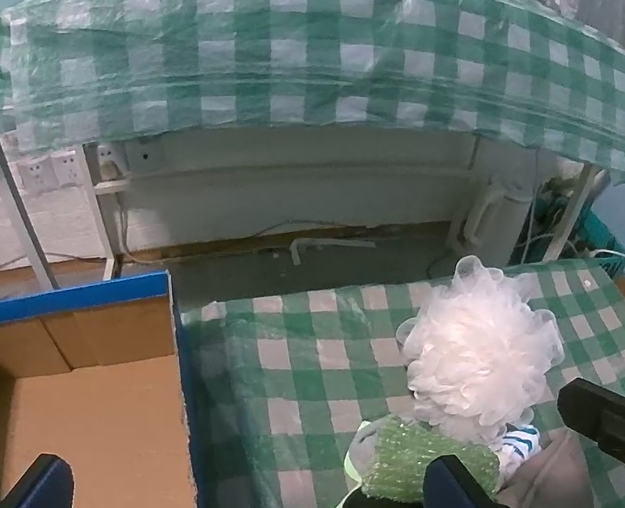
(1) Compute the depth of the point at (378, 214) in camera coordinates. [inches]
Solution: ~44.5 inches
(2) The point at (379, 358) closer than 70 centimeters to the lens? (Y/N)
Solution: Y
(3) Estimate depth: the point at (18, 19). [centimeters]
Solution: ~31.9 centimeters
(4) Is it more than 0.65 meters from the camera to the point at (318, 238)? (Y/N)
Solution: Y
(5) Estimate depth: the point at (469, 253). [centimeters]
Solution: ~108.5 centimeters
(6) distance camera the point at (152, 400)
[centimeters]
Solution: ~36.6 centimeters
